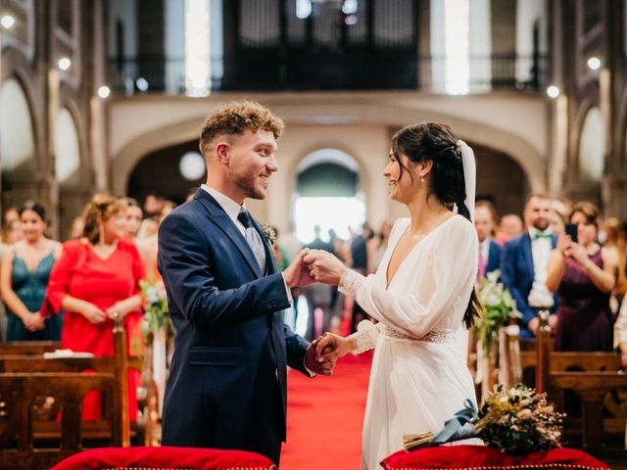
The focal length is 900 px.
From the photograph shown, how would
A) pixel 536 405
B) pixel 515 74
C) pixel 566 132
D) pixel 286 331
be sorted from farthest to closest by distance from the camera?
pixel 515 74 > pixel 566 132 > pixel 286 331 > pixel 536 405

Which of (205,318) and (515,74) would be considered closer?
(205,318)

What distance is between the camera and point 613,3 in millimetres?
13578

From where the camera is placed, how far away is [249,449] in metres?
2.64

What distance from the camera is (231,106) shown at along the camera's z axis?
276cm

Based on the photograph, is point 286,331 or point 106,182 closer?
point 286,331

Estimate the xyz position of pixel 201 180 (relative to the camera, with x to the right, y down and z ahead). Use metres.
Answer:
(-2.37, -1.15, 19.05)

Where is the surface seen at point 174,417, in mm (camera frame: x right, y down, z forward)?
(-403, 531, 2617)

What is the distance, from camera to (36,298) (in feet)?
23.6

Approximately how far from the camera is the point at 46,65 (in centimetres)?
1377

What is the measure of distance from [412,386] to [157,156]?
1730cm

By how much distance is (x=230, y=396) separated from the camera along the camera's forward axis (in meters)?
2.59

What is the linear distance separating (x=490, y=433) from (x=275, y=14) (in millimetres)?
17763

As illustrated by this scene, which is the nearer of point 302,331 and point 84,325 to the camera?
point 84,325

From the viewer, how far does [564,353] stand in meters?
5.34

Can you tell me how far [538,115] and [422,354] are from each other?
14.8 meters

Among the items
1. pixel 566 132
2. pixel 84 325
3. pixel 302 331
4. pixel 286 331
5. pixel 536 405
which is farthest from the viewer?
pixel 566 132

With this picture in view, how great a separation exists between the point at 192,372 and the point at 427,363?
0.71m

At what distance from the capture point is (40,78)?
13.5m

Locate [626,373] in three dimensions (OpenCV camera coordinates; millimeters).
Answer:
(1566, 694, 4504)

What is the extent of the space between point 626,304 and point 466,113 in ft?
42.1

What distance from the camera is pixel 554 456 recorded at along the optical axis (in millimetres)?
2346

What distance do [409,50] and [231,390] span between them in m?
17.3
